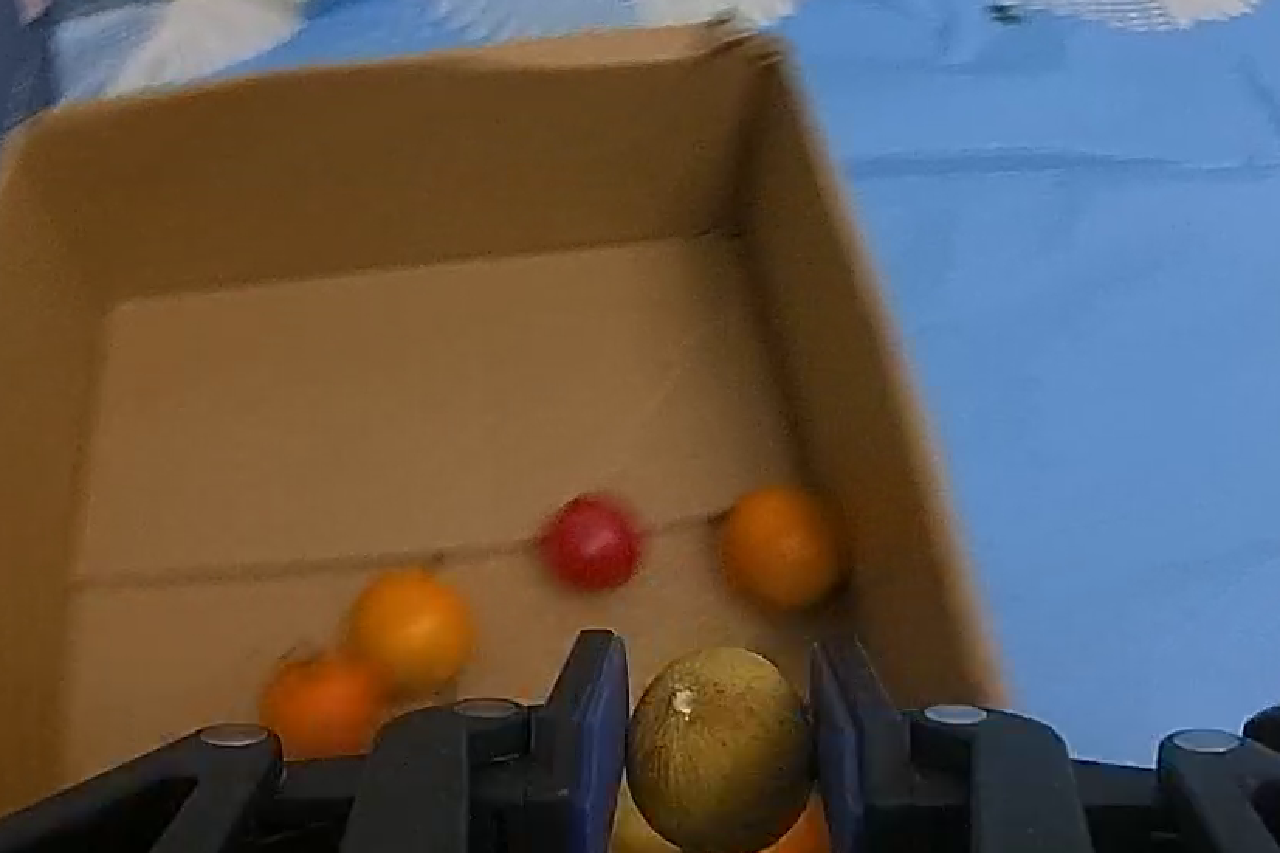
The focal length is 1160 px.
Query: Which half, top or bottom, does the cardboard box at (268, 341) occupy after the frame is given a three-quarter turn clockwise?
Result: bottom
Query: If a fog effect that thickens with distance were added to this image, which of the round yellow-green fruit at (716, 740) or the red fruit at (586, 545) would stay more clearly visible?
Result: the round yellow-green fruit
